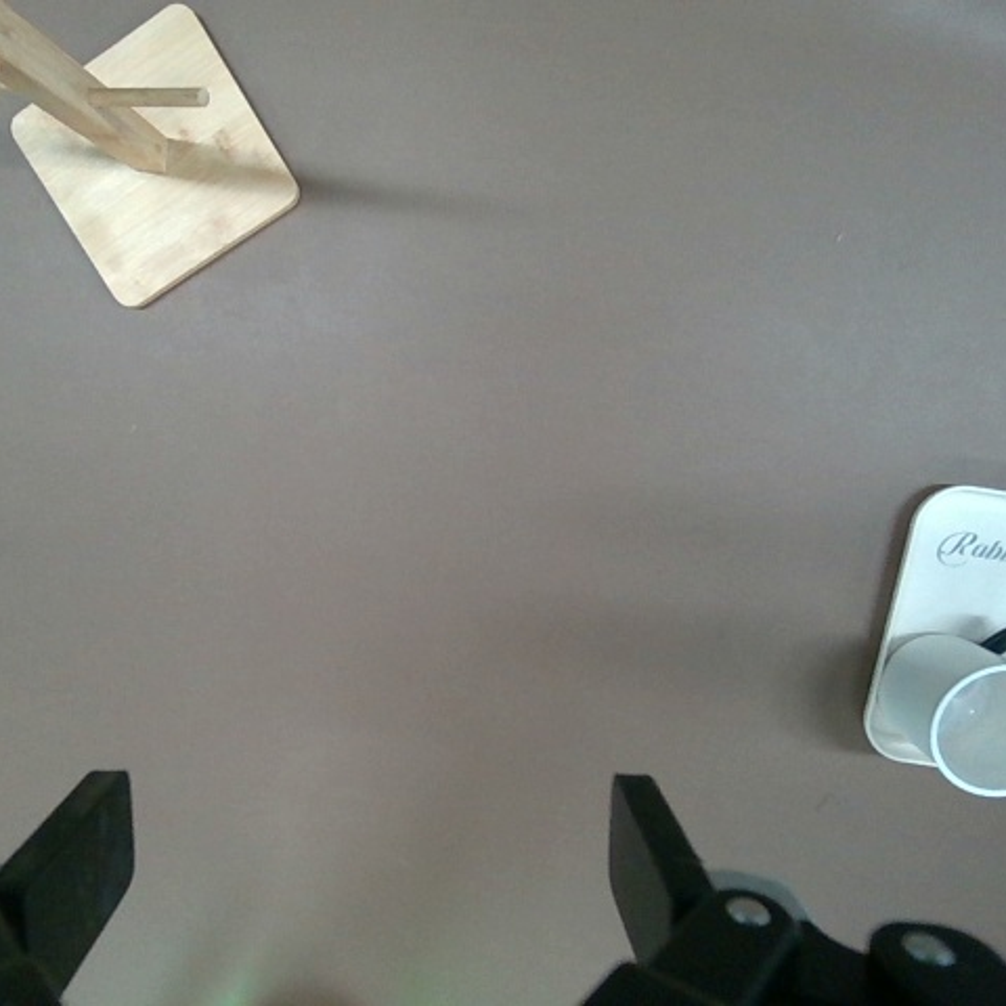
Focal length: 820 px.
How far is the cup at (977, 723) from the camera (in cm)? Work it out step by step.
Real size ≈ 10.2 cm
Edges: (975, 644), (980, 792)
Size in pixels = √((980 - 975)² + (792 - 644)²) = 148 px
Depth = focal length × real size / size in pixels = 820 × 10.2 / 148 = 56.5 cm
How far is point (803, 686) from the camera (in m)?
0.64
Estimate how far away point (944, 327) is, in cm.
59.3
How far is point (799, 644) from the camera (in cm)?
63.5
